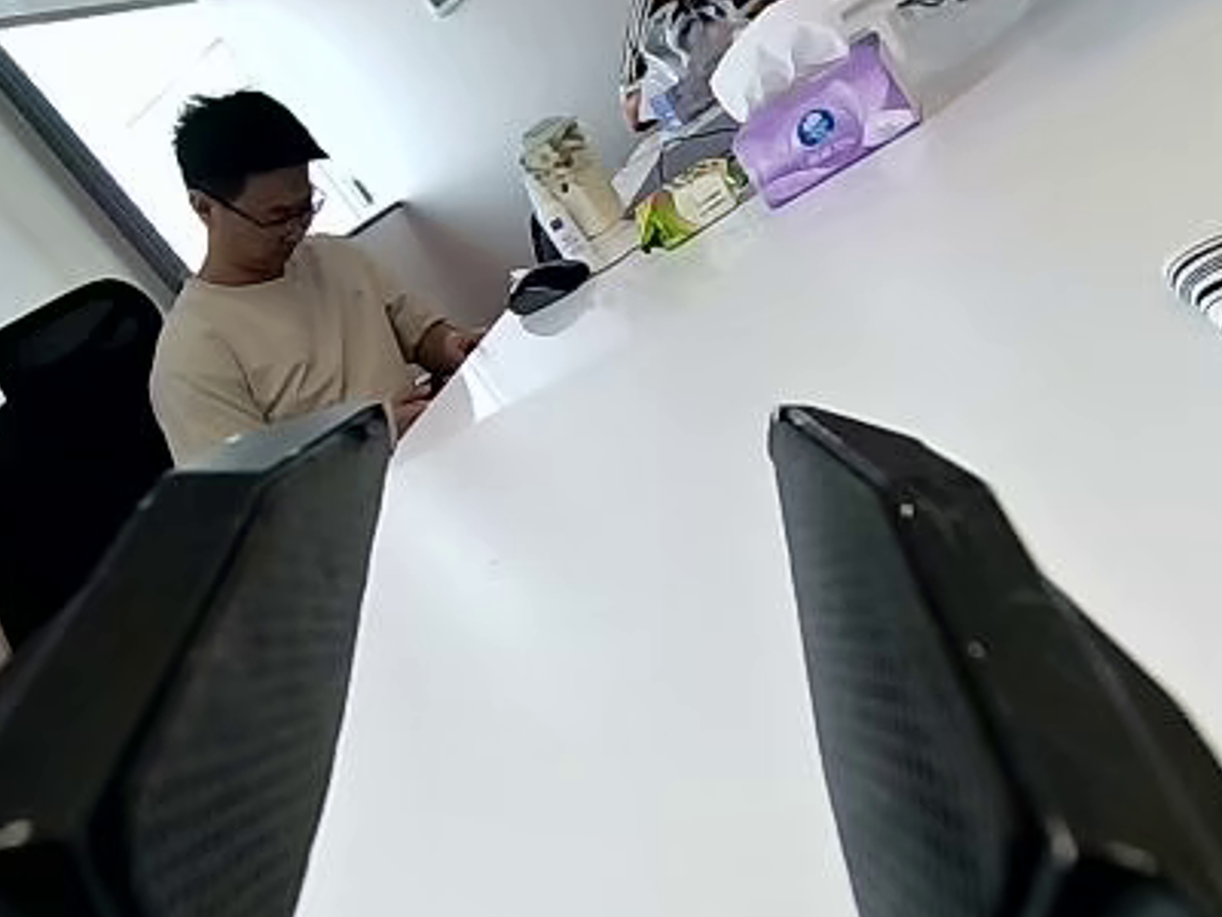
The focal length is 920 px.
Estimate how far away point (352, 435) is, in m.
0.09
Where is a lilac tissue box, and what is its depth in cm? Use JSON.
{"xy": [841, 111], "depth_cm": 67.4}
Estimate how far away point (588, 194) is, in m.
1.16
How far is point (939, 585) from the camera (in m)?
0.06
